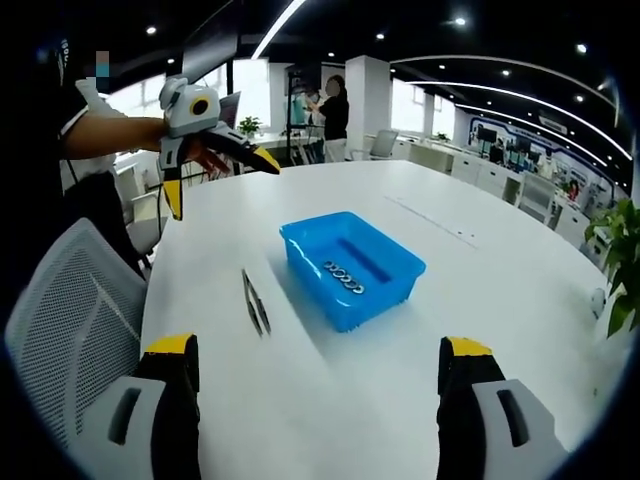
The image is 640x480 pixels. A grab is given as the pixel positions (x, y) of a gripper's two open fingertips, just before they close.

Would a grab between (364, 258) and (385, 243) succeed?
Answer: Yes

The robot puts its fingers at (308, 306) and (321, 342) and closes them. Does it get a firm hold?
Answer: No

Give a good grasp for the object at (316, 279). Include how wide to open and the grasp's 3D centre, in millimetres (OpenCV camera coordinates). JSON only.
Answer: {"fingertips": [[284, 275], [317, 264]], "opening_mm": 45, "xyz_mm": [-26, 32, 261]}

